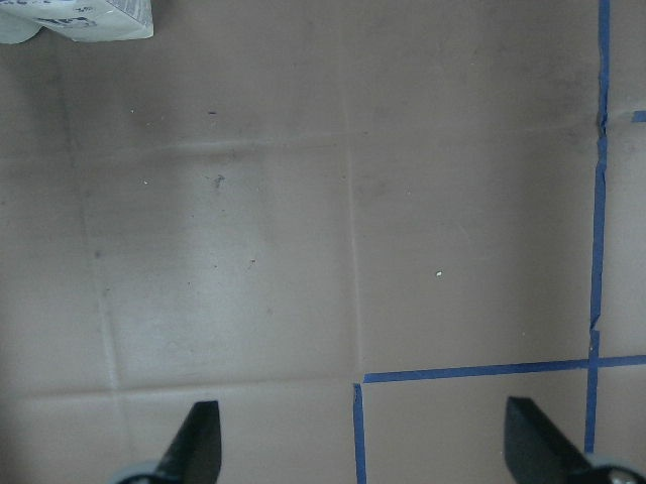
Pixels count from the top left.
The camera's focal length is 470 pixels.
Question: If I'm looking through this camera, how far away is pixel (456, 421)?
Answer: 18.9 in

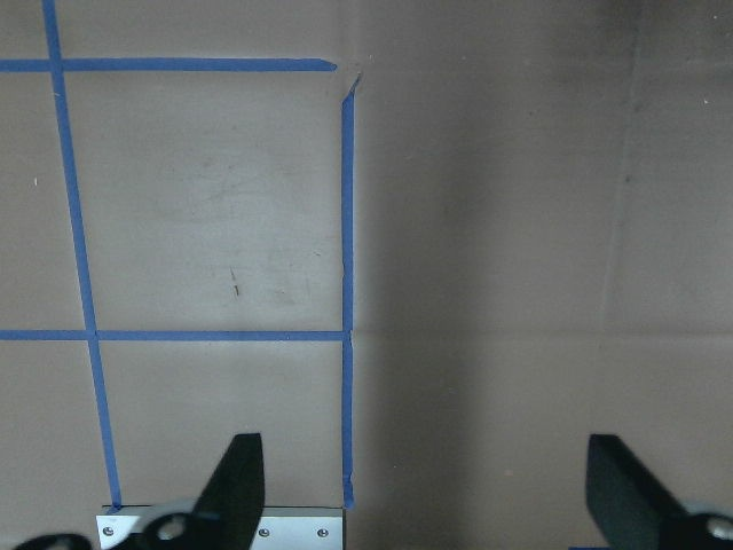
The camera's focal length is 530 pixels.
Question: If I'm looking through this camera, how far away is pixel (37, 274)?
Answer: 18.8 in

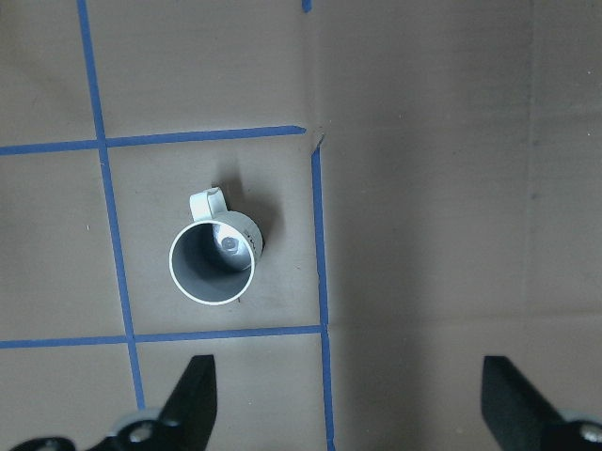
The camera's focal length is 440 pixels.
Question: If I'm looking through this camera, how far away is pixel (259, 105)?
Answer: 18.9 in

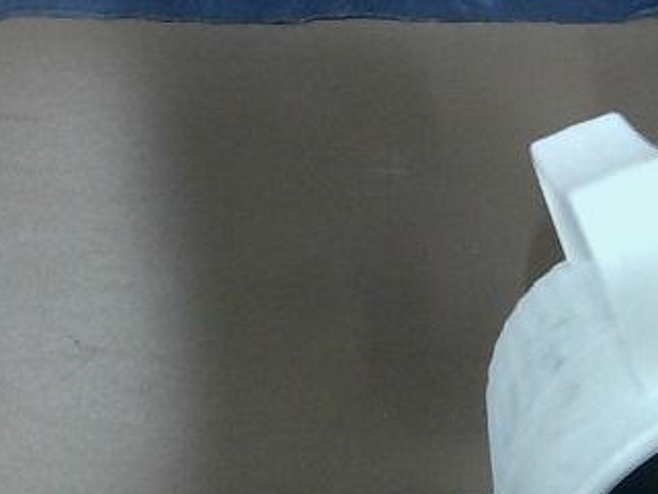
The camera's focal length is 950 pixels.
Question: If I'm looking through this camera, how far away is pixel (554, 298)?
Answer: 7.3 in

